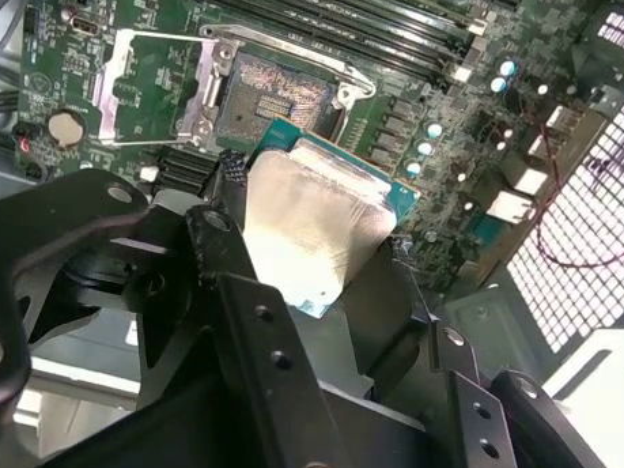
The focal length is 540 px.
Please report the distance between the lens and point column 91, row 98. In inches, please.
12.1 inches
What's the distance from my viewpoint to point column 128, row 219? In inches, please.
3.8 inches
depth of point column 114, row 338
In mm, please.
248 millimeters
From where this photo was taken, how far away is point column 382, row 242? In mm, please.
151 millimeters
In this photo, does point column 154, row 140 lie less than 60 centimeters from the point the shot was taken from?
yes
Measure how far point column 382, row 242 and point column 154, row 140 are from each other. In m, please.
0.214 meters
